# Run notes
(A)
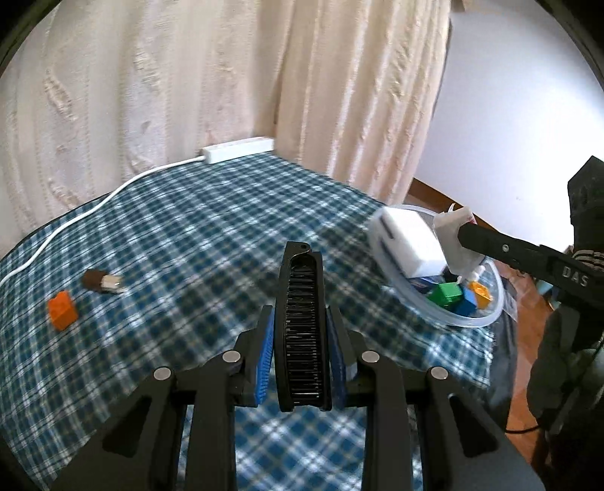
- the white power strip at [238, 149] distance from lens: 18.4 inches.
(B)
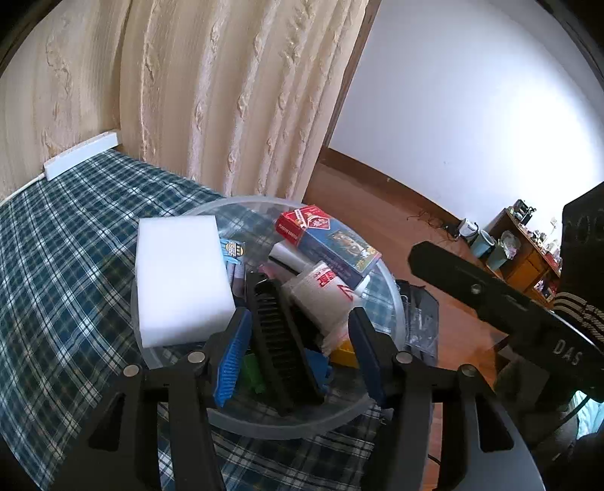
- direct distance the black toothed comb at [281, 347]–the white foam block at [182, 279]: 2.8 inches.
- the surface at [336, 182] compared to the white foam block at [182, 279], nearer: The white foam block at [182, 279].
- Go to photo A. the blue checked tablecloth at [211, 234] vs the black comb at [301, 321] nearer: The black comb.
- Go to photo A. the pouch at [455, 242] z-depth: 5.6 inches.
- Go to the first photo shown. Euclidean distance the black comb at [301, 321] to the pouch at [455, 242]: 5.0 inches.
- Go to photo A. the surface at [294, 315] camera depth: 4.5 inches.
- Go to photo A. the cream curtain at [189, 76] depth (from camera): 11.7 inches.
